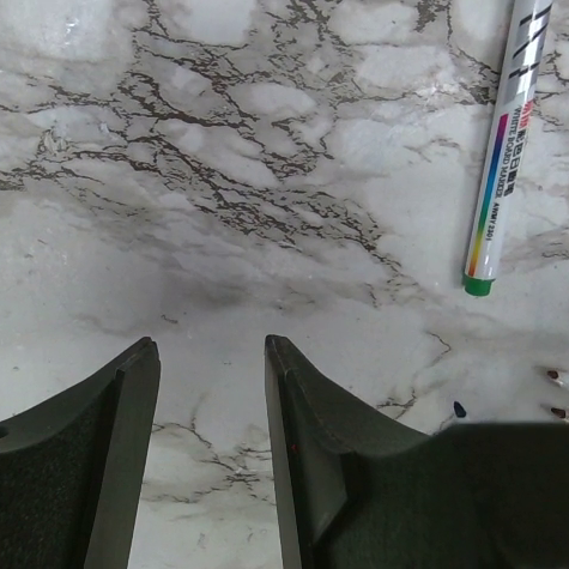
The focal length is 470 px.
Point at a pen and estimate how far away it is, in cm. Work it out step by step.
Location: (531, 14)
Endpoints: (489, 140), (524, 147)
Apparent size = sqrt((524 - 489)^2 + (147 - 140)^2) = 36 px
True size: about 1.1 cm
Distance = focal length * true size / apparent size = 470 * 1.1 / 36 = 14.4 cm
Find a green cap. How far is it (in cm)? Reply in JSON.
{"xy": [477, 288], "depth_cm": 17.4}
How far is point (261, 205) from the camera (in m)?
0.157
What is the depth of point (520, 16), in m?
0.141
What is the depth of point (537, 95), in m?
0.157
